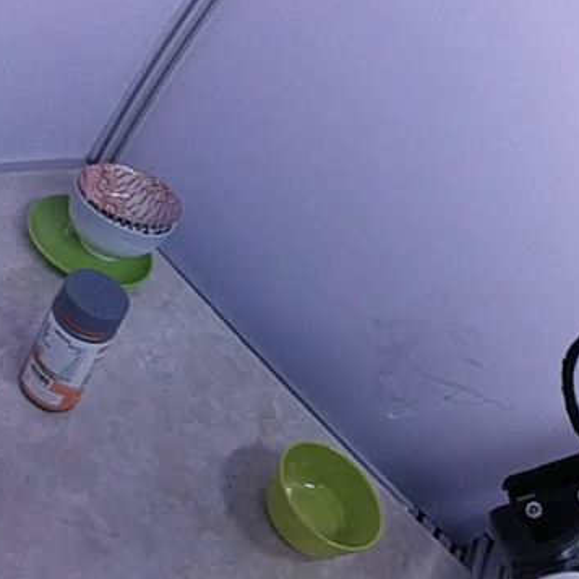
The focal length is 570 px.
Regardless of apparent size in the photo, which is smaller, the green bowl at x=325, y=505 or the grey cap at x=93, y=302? the grey cap
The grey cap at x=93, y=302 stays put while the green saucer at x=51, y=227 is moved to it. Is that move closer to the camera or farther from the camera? closer
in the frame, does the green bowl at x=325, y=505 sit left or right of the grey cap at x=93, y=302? right
